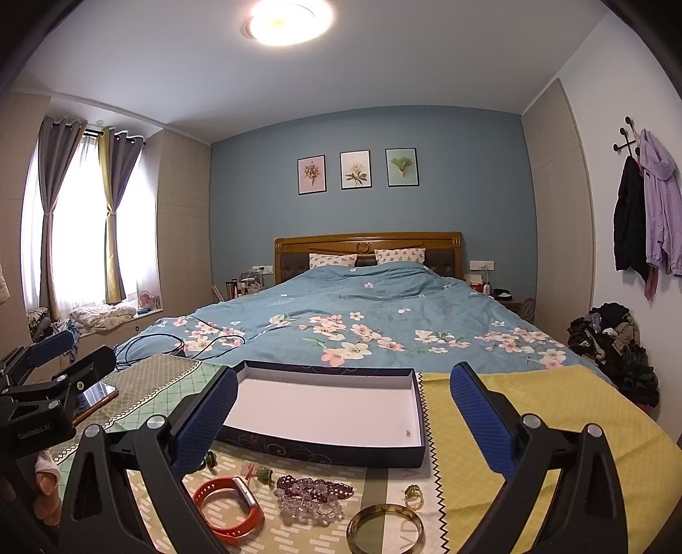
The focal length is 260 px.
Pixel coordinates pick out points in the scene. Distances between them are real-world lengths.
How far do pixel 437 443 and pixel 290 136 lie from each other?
2986mm

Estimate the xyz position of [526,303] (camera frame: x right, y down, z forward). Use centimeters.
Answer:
(185.0, 8.6, 216.8)

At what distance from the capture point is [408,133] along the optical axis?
2.19 meters

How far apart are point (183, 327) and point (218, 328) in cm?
16.6

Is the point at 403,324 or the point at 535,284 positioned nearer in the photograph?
the point at 403,324

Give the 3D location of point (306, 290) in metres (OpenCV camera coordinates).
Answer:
(-0.246, -0.029, 1.799)

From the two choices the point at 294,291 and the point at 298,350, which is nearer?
the point at 298,350

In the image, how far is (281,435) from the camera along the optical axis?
289 millimetres

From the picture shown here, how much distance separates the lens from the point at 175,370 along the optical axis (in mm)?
451

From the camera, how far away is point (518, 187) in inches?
79.88

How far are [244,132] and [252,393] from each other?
10.471 feet

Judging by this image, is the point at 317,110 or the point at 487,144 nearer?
the point at 487,144

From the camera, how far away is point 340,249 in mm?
2434

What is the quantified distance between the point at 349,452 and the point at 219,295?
119.11 inches

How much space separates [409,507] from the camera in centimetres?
17.0

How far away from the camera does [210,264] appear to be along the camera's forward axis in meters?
2.89

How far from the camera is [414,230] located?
2356 millimetres
